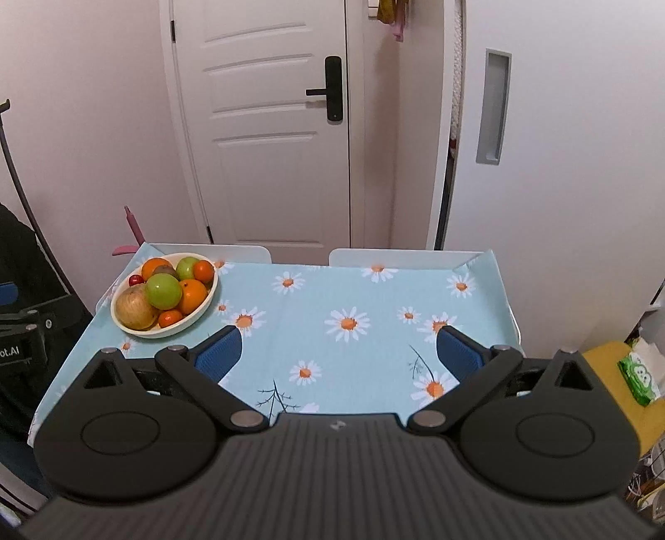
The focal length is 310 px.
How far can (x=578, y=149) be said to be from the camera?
42.0cm

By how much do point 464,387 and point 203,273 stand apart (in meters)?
0.458

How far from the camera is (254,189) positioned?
141.6cm

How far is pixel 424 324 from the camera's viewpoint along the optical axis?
425mm

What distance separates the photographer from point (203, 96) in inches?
45.65

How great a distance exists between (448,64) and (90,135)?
107.0 centimetres

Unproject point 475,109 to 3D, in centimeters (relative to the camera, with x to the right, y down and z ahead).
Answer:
(22.3, -23.7, 42.1)

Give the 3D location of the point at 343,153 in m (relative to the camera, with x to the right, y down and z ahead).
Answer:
(0.031, -0.446, 1.277)

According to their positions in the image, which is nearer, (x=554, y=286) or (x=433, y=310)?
(x=433, y=310)

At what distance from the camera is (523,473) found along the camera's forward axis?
0.036 meters

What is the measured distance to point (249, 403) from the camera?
0.330 meters

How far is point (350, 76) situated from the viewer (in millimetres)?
1075

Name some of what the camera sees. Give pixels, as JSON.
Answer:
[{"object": "green tissue pack", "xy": [638, 376]}]

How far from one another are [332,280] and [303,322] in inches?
3.84

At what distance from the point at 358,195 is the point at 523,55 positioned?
3.499 feet

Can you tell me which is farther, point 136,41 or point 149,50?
point 149,50

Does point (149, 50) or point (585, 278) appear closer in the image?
point (585, 278)

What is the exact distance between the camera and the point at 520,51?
1.124 feet
